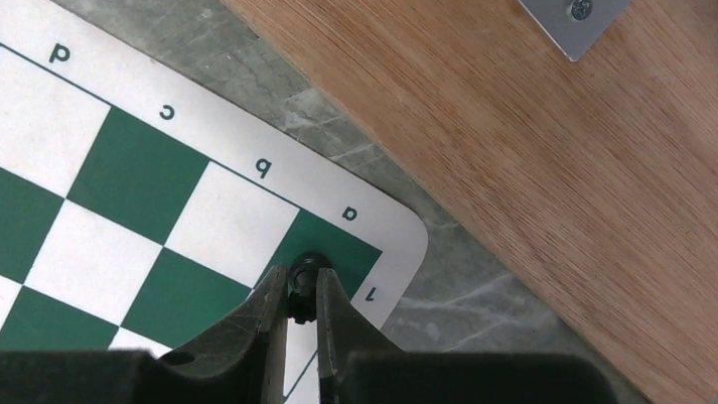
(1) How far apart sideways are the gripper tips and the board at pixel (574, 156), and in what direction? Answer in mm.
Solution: From here, 100 mm right.
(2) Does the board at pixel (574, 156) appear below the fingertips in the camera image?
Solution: No.
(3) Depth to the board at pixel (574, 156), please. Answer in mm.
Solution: The camera is 162 mm from the board at pixel (574, 156).
